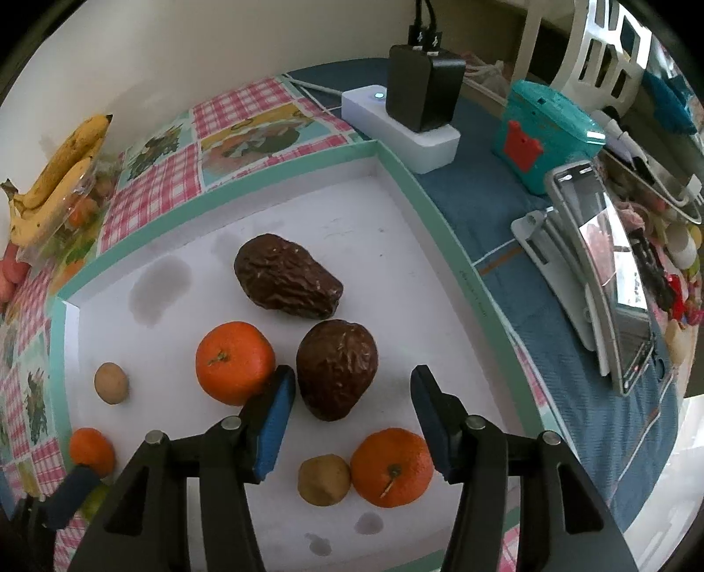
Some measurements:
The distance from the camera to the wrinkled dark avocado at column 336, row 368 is ten centimetres.
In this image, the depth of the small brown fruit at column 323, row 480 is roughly nine centimetres.
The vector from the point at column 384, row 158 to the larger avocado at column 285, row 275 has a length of ten centimetres.
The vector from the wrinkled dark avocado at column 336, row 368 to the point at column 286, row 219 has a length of eleven centimetres.
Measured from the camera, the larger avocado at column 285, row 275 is twelve centimetres away.
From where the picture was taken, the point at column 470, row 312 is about thirteen centimetres away.
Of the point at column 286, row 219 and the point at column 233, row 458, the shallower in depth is the point at column 233, row 458.
